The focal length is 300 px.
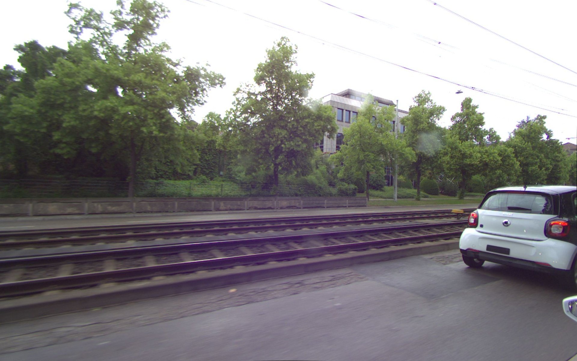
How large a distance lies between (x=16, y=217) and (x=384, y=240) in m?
15.6

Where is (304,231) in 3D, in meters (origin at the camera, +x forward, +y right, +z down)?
(8.59, 0.41, 1.36)

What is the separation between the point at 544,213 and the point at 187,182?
2479 centimetres

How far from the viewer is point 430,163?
29.1 m

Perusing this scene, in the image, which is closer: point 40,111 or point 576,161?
point 40,111

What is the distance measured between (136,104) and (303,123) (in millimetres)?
10185

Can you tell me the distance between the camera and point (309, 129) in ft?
75.2

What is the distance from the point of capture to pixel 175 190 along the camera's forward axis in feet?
73.7

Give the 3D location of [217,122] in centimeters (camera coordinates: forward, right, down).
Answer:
(2131, -525, -416)

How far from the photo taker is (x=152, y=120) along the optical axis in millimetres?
14630

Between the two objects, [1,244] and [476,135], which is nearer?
[1,244]

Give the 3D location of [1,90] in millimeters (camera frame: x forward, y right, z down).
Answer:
(17826, -17458, -5348)

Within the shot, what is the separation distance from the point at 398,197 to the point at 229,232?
25.3 meters

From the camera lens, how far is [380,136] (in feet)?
83.7

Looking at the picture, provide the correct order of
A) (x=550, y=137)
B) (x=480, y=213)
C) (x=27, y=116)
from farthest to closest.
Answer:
(x=550, y=137) → (x=27, y=116) → (x=480, y=213)

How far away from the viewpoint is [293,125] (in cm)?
2051

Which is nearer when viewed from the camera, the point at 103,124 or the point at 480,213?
the point at 480,213

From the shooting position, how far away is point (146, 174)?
85.3ft

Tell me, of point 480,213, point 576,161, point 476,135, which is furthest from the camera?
point 576,161

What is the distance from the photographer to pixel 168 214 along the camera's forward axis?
1563 centimetres

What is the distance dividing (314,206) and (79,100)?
15177mm

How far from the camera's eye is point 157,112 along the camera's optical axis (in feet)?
50.3

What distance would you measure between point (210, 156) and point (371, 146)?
15.2m
